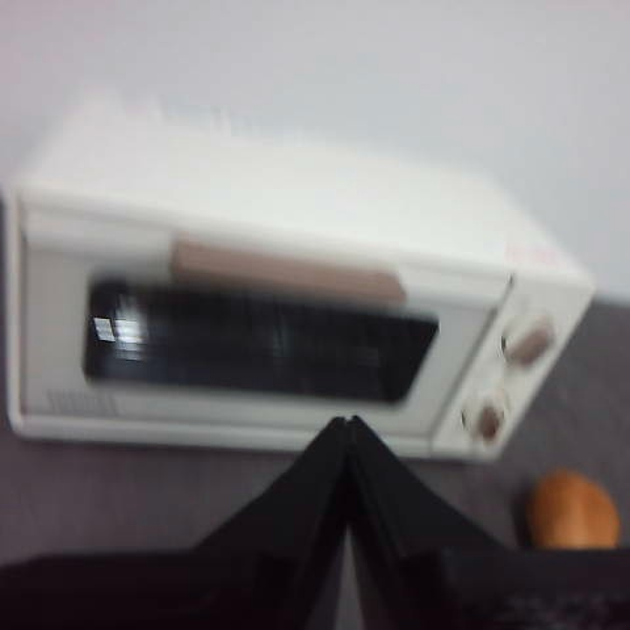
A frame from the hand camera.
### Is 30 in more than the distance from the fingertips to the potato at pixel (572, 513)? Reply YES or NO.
YES

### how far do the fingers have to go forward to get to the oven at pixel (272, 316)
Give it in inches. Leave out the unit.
9.9

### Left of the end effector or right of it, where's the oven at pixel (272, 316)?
left

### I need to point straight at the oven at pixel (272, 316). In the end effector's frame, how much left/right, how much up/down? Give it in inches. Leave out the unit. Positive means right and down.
(-1.9, 2.5)

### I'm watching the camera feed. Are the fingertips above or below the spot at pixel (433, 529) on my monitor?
above

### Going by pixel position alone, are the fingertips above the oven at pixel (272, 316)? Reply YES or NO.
NO

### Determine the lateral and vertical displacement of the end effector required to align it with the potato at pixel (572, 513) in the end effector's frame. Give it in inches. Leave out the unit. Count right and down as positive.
(6.3, 8.2)

